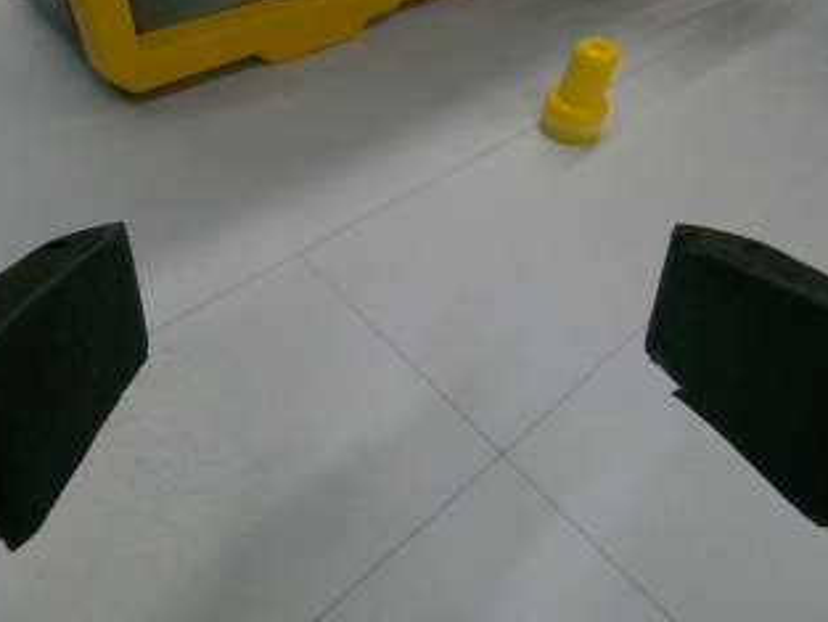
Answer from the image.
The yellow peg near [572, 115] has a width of 2.0 cm.
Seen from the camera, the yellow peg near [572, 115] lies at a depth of 23.6 cm.
